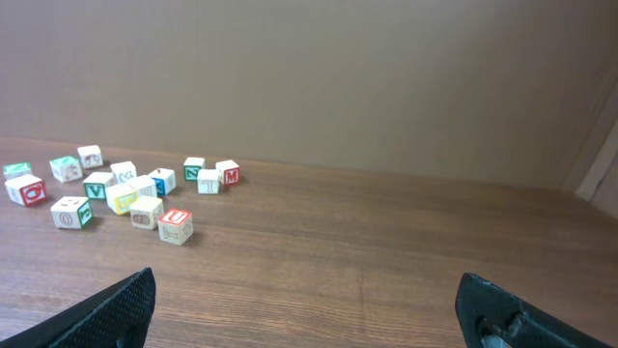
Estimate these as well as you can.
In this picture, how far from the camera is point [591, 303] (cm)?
It's about 36.1 centimeters away.

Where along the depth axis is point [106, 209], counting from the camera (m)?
It's roughly 0.440 meters from the lens.

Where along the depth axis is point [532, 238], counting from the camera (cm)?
Roughly 47.2 centimeters from the viewpoint.

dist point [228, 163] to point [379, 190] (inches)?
About 10.7 inches apart.

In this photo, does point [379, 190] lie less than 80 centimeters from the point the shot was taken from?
Yes.

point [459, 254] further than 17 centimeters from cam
Yes.

